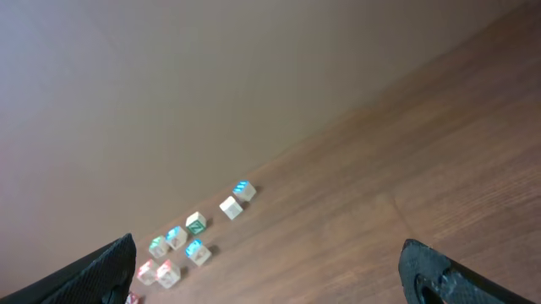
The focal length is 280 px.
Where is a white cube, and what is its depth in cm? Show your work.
Position in the image: (167, 275)
Opposite edges: (159, 266), (176, 282)
Size in pixels = √((176 - 159)² + (282 - 266)²) = 23 px
Actual size ≈ 4.0 cm
Depth = focal length · actual size / size in pixels = 280 · 4.0 / 23 = 48.7 cm
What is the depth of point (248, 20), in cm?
53.8
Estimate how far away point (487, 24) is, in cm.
56.3
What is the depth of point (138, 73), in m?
0.57
